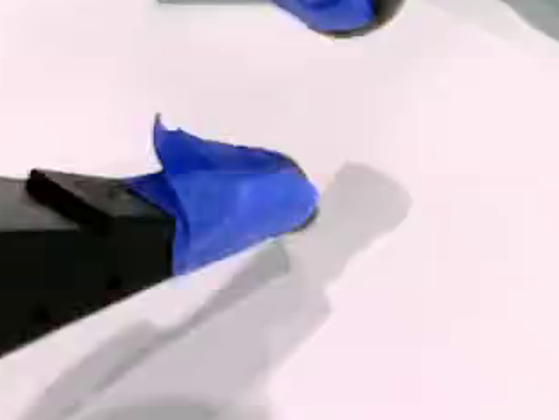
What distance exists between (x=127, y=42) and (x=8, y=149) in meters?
0.04

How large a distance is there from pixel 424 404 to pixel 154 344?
5.7cm

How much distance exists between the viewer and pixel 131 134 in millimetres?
190

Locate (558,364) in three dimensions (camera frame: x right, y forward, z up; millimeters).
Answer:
(47, 128, -29)

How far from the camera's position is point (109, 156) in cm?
18.8

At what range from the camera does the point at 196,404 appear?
150 millimetres

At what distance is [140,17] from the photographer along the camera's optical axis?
0.701 feet

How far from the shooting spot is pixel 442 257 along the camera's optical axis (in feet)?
0.49

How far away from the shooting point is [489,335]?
5.35 inches

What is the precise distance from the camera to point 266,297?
0.16 metres

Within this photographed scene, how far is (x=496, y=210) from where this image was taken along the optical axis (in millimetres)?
149

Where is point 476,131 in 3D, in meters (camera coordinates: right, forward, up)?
(0.042, 0.161, 0.019)

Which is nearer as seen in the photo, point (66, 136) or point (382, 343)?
point (382, 343)

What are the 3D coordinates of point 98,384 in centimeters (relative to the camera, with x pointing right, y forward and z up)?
(-3.5, 16.1, -3.8)

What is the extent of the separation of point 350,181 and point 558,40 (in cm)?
5.9

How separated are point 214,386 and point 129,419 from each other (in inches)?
0.70

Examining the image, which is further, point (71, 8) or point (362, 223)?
point (71, 8)

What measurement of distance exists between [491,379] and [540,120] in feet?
0.20

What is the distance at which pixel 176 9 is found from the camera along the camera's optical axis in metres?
0.21

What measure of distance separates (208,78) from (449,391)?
0.10m
